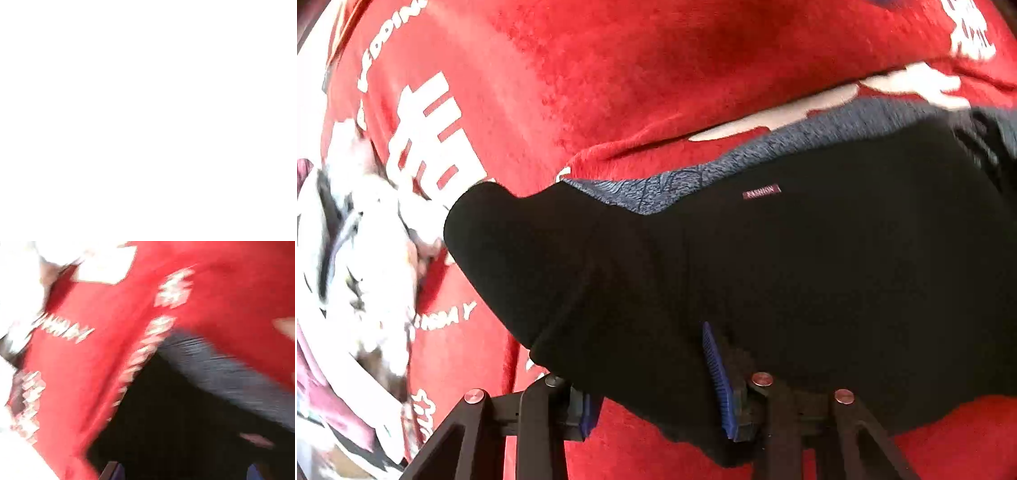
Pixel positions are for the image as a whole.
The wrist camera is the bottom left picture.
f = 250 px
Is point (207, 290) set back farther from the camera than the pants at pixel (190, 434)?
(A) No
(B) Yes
B
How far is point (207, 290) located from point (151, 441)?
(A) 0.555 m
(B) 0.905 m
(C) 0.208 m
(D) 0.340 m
C
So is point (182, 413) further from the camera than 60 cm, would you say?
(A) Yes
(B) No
B
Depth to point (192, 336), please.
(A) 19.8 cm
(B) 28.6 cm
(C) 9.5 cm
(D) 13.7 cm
B
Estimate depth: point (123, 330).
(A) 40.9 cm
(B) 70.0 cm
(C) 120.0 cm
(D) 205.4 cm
A
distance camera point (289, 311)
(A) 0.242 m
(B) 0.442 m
A
